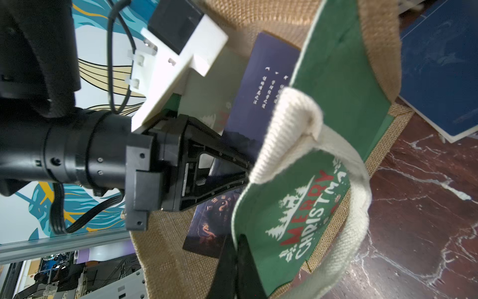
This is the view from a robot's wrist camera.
To aim directly at the navy book at pixel 274,56, the end effector must shift, in its own camera frame, up.
The along-axis distance from the fingertips to the navy book at pixel 274,56 works out to 2.9 inches.
Laterally, the navy book at pixel 274,56 lies away from the gripper tips by 1.1 inches to the right.
